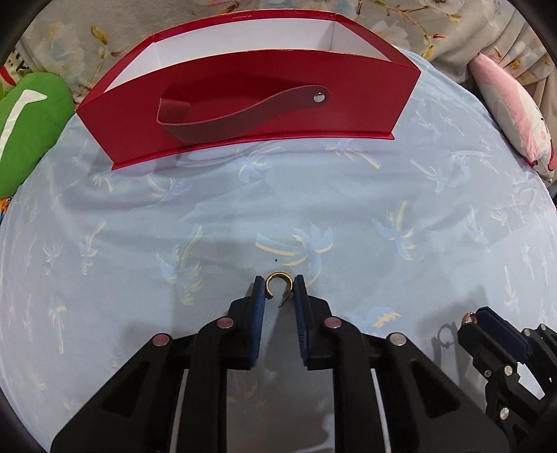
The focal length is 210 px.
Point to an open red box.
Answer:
[243,104]

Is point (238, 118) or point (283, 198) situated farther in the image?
point (283, 198)

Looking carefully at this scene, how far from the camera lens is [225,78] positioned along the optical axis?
0.13m

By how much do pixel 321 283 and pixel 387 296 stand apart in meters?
0.05

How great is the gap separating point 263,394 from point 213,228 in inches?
4.54

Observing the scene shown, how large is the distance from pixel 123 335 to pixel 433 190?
292 mm

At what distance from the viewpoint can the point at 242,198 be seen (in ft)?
0.53

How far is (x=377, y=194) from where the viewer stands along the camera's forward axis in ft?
0.54

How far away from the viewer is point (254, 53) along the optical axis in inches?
4.56

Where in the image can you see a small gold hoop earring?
[277, 283]

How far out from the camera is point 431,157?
0.641 feet

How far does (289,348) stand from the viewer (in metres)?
0.11

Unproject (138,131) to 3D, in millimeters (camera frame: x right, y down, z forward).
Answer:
(-133, -89, 158)

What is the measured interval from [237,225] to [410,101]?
0.35m

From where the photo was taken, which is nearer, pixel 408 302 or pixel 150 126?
pixel 408 302

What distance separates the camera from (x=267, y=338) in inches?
4.43

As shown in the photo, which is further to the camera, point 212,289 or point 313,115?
point 313,115

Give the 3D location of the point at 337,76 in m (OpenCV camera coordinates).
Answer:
(0.048, -0.121, 0.139)

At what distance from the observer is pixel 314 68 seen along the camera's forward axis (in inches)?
5.17
